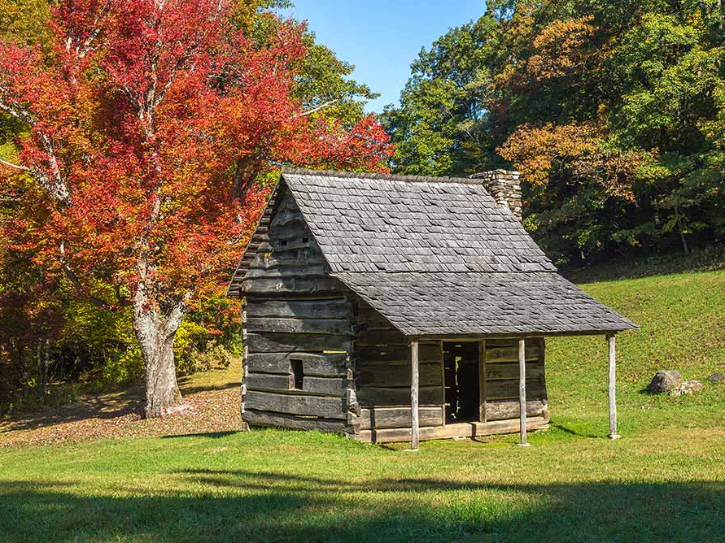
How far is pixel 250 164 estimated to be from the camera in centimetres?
3060

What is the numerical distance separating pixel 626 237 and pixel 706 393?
25423 mm

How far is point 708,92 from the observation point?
42.4 m

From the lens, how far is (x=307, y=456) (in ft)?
55.2

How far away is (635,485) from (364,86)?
139 feet

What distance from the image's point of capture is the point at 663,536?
8.62 m

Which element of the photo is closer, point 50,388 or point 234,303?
point 234,303

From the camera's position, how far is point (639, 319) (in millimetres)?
34133

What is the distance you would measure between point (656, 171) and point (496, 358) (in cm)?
2597

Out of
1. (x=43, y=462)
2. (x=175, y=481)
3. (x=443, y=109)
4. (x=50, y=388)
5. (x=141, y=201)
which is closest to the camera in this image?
(x=175, y=481)

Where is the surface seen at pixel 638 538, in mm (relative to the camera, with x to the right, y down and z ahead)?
(2762, 2678, 8510)

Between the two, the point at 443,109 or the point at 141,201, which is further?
the point at 443,109

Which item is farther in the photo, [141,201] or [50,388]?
[50,388]

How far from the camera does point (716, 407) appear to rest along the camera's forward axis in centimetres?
2305

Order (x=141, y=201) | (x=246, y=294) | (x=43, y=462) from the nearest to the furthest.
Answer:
(x=43, y=462), (x=246, y=294), (x=141, y=201)

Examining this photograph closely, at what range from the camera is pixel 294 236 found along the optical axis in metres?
21.3

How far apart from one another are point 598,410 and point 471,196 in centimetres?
728

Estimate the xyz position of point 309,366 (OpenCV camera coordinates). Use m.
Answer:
(-1.29, 2.30, 20.46)

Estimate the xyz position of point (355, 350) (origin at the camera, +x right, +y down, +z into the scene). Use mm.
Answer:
(-150, 1811, 19266)

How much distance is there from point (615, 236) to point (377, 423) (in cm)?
3288

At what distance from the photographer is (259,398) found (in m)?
22.0

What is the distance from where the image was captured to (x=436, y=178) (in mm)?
23765

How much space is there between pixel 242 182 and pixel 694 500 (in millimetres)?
23575
